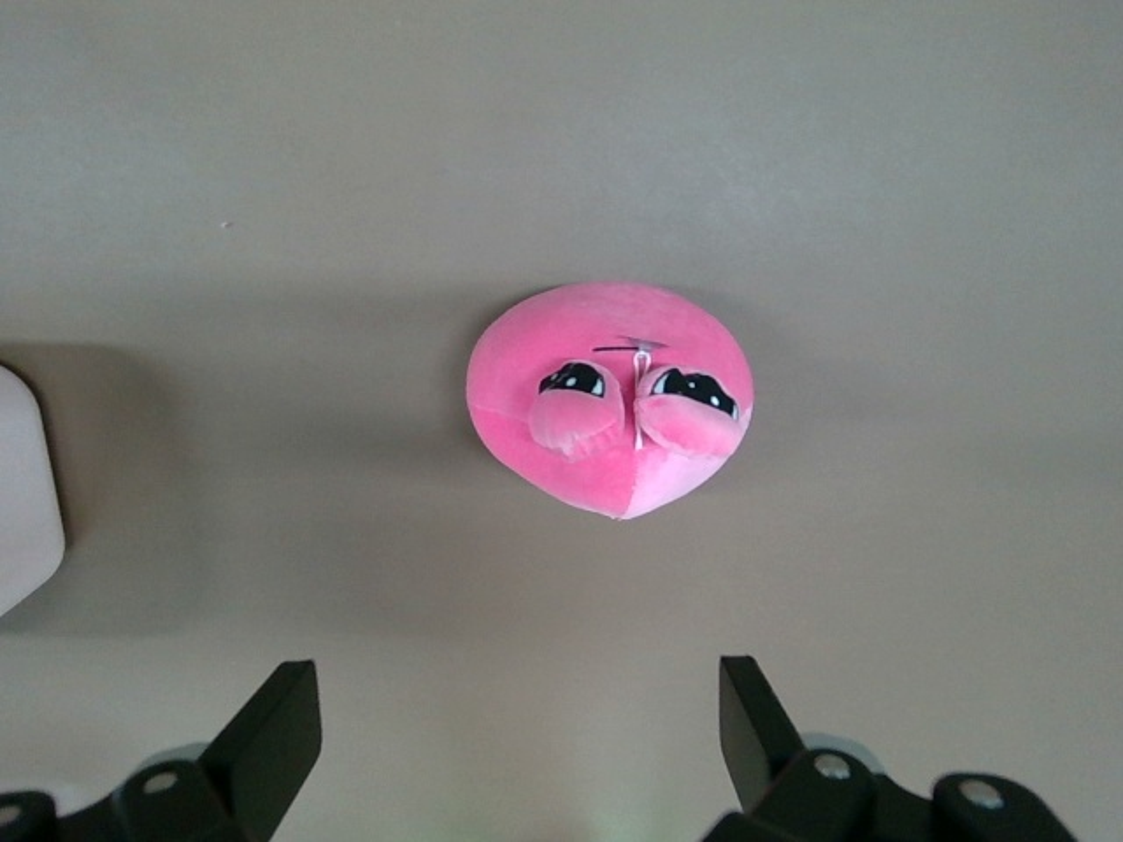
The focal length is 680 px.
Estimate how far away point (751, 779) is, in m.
0.130
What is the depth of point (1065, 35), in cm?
45.4
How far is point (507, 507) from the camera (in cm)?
55.9
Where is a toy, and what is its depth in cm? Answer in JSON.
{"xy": [609, 390], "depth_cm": 34.9}
